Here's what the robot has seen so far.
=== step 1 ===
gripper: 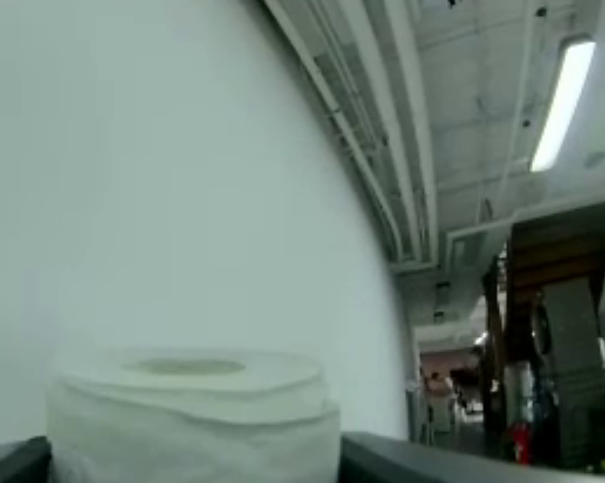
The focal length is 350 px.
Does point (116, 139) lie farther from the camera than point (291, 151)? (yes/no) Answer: No
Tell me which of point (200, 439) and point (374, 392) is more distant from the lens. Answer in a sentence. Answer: It's point (374, 392).
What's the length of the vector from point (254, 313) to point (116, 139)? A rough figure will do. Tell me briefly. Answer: Close to 37 centimetres.
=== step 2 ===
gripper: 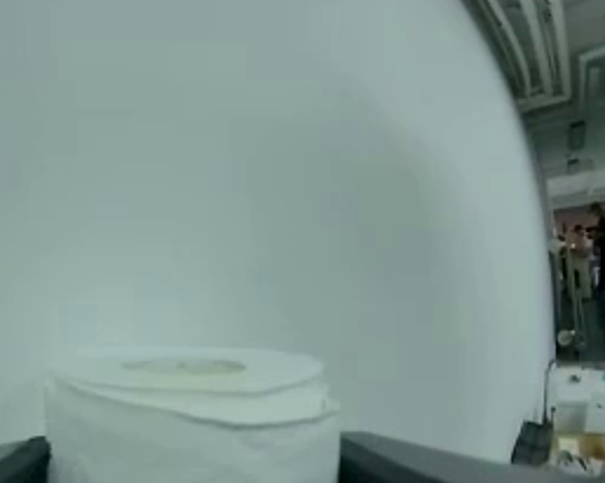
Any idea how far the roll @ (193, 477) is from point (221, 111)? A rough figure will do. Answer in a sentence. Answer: I'd say 16 centimetres.
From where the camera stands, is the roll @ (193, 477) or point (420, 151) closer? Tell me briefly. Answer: the roll @ (193, 477)
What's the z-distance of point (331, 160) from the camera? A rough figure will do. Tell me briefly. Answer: Roughly 25 centimetres.
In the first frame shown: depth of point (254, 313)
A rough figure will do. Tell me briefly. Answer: Roughly 61 centimetres from the viewpoint.
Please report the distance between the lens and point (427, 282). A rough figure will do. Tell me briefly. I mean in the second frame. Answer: Estimated at 38 centimetres.
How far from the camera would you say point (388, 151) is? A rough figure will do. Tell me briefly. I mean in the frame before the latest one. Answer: About 235 centimetres from the camera.
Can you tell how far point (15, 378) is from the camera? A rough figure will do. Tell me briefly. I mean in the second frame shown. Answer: Somewhere near 8 centimetres.
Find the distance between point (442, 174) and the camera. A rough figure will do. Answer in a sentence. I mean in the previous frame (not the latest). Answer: It's roughly 306 centimetres from the lens.
